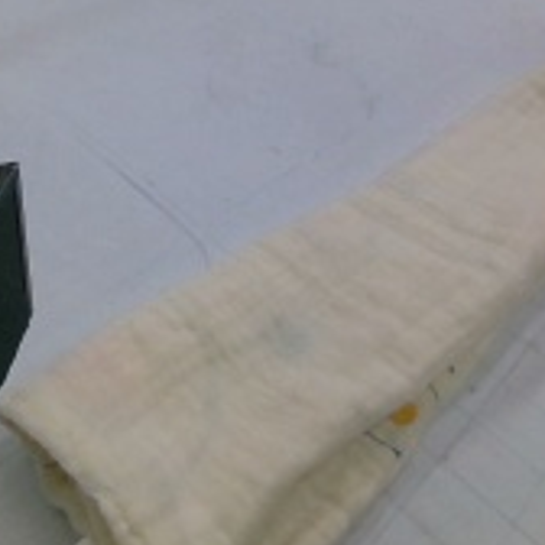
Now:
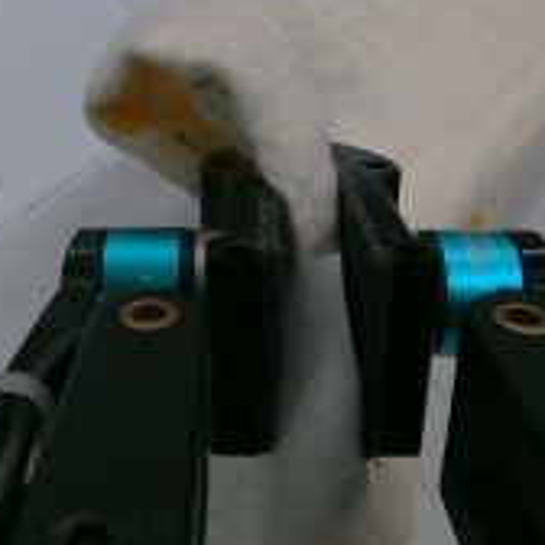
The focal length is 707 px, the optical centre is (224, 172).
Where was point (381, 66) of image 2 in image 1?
[380, 289]
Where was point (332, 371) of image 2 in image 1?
out of view
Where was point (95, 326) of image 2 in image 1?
on the gripper
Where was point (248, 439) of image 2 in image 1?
on the gripper
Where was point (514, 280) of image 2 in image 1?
on the gripper
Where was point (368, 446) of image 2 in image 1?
out of view
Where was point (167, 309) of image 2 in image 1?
on the gripper
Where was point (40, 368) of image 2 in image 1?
on the gripper
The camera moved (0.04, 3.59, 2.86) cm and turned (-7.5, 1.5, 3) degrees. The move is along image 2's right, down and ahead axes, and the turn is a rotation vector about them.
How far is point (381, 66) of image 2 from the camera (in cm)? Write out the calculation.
Same point in image 1: (380, 289)
Lens distortion: small
With the camera's turn undone = (380, 289) rotated by (7.5, -1.5, -3) degrees = (362, 187)
Shift in y = 187 − 66 = 121 px
Pixels from centre = 187 − 172 = 15 px
Depth = (focal length × move down − pixels from centre × move ahead) / shift = (707 × 3.59 − 15 × 2.86) / 121 = (2538.13 − 42.9) / 121 = 2495.23 / 121 = 20.6 cm
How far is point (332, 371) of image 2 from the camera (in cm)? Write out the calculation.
Same point in image 1: out of view, so can't triangulate
Depth by eye ≈ 8.7 cm
